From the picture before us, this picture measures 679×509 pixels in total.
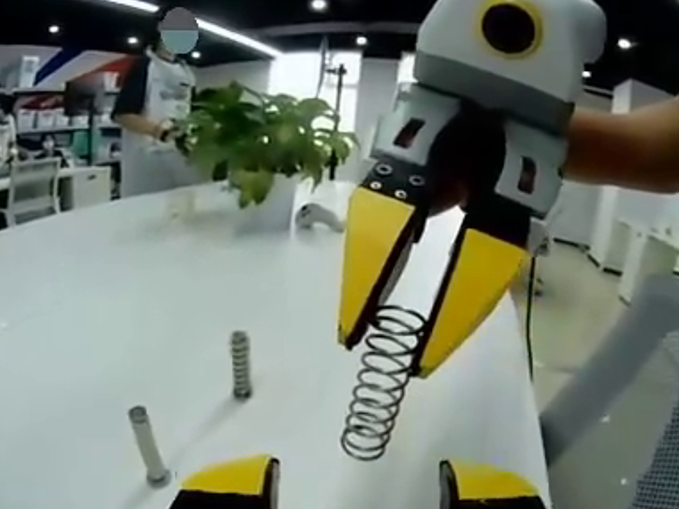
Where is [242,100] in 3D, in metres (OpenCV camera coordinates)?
(-0.221, -0.345, 0.780)

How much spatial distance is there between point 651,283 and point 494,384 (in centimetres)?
17.3

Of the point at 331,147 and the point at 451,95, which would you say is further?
the point at 331,147

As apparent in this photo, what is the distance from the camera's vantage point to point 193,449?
22.0cm

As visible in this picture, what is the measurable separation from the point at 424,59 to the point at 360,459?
23.8 cm

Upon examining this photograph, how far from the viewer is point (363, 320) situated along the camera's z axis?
98 mm

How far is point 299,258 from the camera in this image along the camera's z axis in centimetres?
65.0

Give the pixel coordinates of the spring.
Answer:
(379, 384)

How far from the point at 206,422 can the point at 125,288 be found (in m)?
0.301

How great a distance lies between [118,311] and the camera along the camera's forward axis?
397 millimetres

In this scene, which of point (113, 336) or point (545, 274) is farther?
point (545, 274)

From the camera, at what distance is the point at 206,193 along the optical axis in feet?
4.267

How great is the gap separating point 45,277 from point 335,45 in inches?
215.26

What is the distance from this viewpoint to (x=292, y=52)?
5185 millimetres

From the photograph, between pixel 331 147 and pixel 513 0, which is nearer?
pixel 513 0

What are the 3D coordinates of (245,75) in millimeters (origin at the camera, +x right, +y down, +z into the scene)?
(-1505, -2818, 5364)

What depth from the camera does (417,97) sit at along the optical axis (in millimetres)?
158

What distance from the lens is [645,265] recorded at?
2.721 meters
